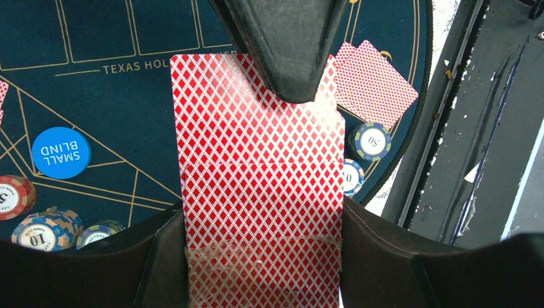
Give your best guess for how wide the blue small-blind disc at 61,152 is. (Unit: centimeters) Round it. About 5cm
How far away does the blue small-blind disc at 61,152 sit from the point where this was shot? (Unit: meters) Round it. About 0.26m
